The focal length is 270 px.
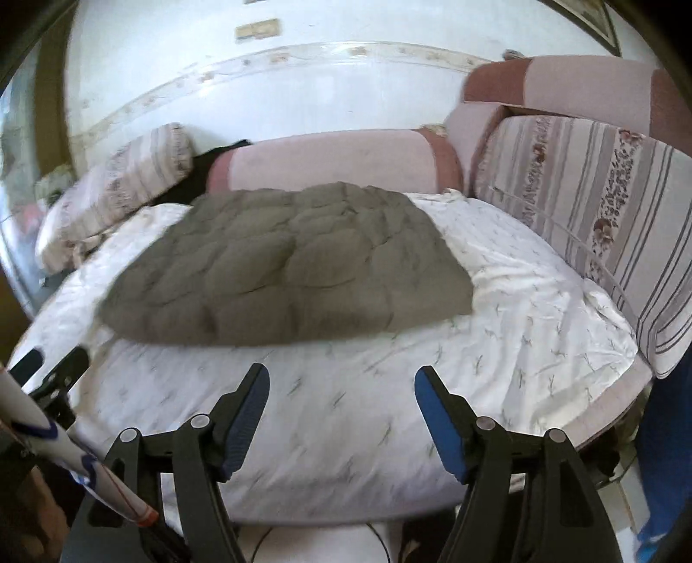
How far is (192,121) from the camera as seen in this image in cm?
79.0

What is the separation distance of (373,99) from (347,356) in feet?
3.256

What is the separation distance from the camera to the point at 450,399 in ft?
0.275

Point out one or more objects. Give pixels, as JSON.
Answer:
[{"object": "striped floral cushion", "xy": [597, 225]}]

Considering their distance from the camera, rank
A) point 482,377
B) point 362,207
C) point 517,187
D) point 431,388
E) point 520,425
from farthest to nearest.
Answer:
point 517,187 → point 362,207 → point 482,377 → point 520,425 → point 431,388

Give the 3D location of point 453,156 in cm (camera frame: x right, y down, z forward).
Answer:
(37.1, -47.2, 74.1)

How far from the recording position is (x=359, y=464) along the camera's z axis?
19.3 centimetres

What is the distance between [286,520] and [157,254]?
421 millimetres

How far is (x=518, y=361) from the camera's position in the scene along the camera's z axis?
9.92 inches

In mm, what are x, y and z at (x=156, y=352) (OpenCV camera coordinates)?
(-253, 75, 295)

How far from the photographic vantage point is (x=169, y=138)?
0.632 metres

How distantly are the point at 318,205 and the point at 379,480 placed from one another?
39.0cm

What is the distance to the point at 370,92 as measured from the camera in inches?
31.46

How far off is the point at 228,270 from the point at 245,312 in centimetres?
5.8

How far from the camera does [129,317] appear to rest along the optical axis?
274 mm

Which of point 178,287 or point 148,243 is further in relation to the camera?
point 148,243

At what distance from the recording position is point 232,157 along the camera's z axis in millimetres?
726

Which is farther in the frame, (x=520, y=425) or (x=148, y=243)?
(x=148, y=243)
